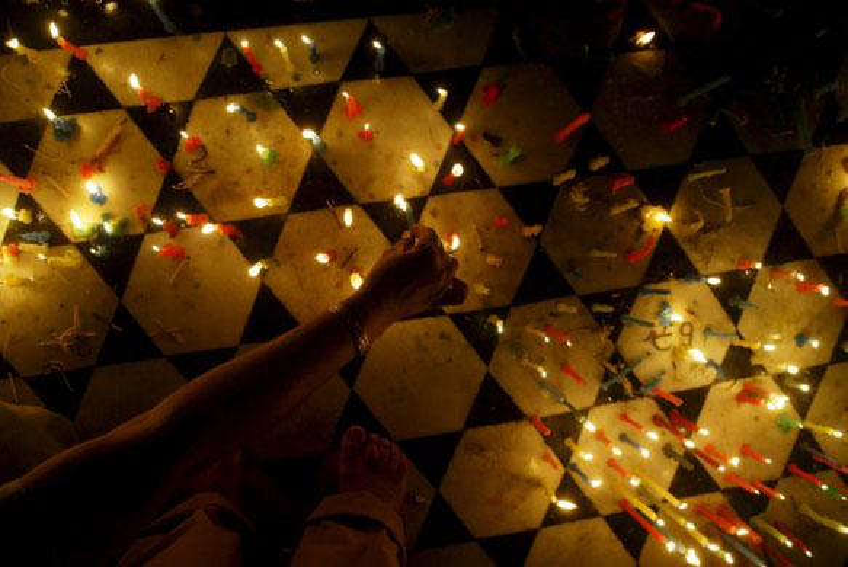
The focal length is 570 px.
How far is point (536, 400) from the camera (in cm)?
67.1
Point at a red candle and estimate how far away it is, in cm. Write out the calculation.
Pixel: (642, 521)
Endpoints: (618, 500), (665, 543)
Apparent size = sqrt((665 - 618)^2 + (543 - 500)^2) = 64 px
Real size: about 7.5 cm
Depth = focal length * real size / apparent size = 570 * 7.5 / 64 = 66.8 cm
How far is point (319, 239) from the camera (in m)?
0.646
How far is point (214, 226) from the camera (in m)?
0.636
